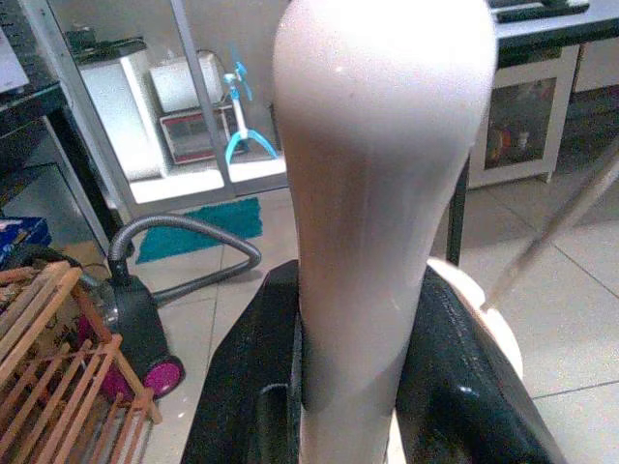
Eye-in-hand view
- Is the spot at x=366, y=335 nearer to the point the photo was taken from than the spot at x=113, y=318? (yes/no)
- Yes
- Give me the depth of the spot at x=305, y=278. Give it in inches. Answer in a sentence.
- I'd say 2.5 inches.
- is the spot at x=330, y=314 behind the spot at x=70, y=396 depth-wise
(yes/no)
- No
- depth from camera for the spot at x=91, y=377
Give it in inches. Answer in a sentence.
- The spot at x=91, y=377 sits about 30.8 inches away.
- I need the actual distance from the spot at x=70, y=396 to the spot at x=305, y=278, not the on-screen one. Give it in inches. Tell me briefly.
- About 36.6 inches, straight-line.
